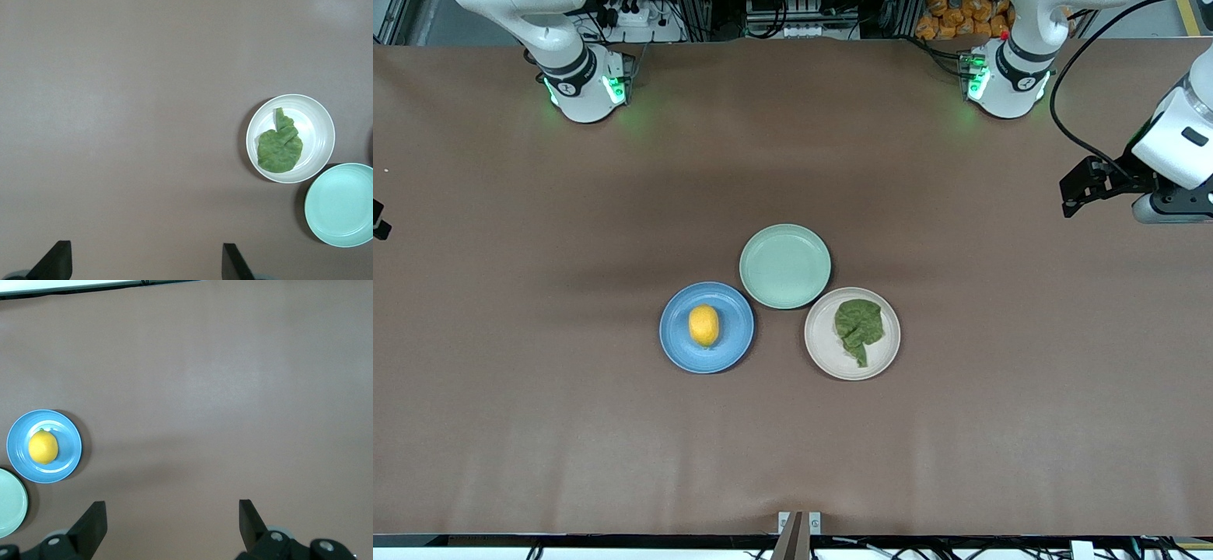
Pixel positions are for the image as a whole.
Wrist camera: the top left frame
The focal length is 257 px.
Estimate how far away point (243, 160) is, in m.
0.594
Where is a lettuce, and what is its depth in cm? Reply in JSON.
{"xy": [278, 145], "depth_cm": 57.1}
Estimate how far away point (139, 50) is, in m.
0.568
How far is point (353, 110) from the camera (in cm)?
58.2
